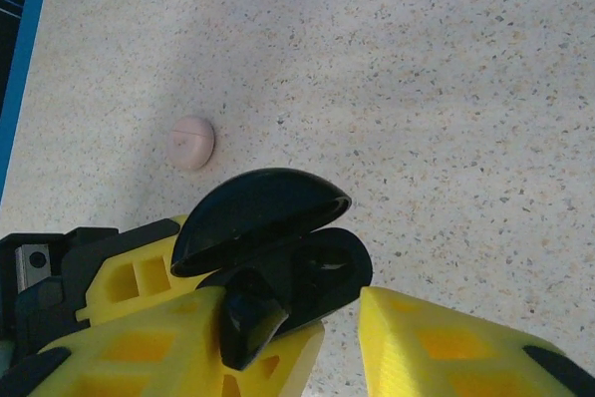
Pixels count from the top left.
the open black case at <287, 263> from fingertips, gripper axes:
0.1 cm left, 0.4 cm up, 1.1 cm forward
